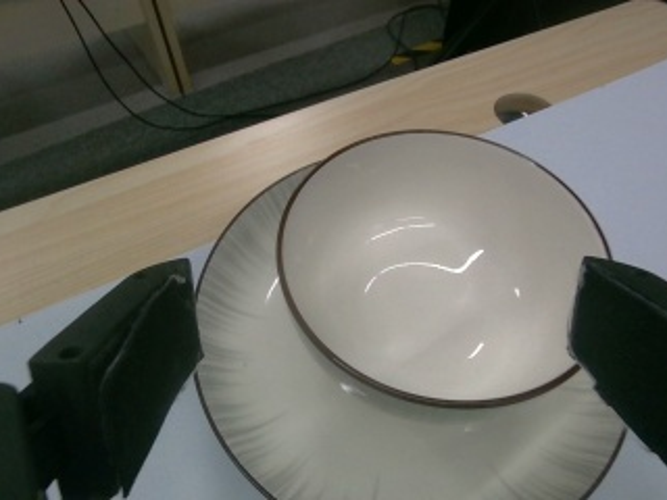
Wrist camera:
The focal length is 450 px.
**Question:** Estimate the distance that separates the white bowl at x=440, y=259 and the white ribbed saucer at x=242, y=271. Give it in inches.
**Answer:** Best guess: 3.9 inches.

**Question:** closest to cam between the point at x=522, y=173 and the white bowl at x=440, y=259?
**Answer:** The nearer one is the point at x=522, y=173.

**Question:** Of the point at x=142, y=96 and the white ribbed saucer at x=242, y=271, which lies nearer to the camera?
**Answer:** I'd say the white ribbed saucer at x=242, y=271.

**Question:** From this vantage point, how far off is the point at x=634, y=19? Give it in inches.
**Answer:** About 16.4 inches from the camera.

